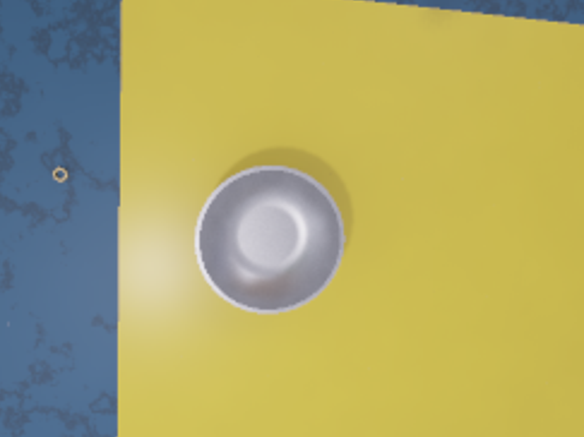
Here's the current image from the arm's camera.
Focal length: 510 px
**The bowl at (x=270, y=238) — depth (centimeters)? Roughly is fine.**
40 cm

**Estimate the camera's range to the point at (x=183, y=186). In centimeters, please. Roughly is fine.**
39 cm

**Is the camera more than 20 cm away from the point at (x=164, y=402)? (Y/N)**
Y

**please estimate depth for the point at (x=378, y=73)
In centimeters, please. Roughly is fine.**
40 cm

**How far does the camera sit from the point at (x=54, y=126) (centimeters)? Roughly is fine.**
37 cm

**depth from camera for the point at (x=25, y=267)
In centimeters, please. Roughly is fine.**
38 cm

